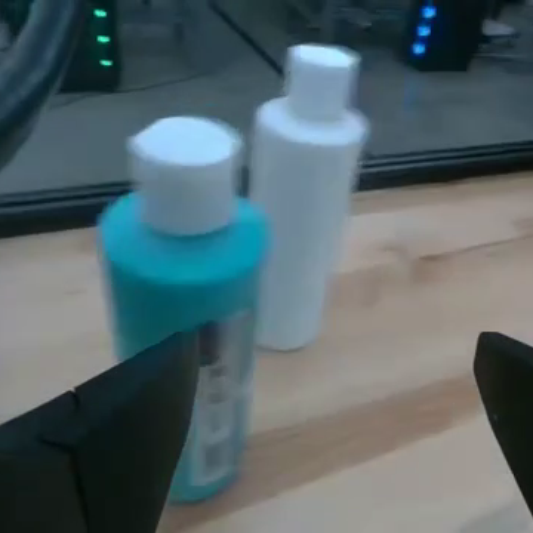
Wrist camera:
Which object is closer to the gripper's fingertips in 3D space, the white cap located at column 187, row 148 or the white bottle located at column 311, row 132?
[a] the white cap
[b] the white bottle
[a] the white cap
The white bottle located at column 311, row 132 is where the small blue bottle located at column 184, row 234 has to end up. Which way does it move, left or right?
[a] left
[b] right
[b] right
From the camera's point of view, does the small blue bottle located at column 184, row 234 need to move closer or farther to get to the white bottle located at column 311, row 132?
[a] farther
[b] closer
[a] farther
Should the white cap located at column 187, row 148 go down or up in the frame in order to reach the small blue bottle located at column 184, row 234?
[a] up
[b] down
[b] down
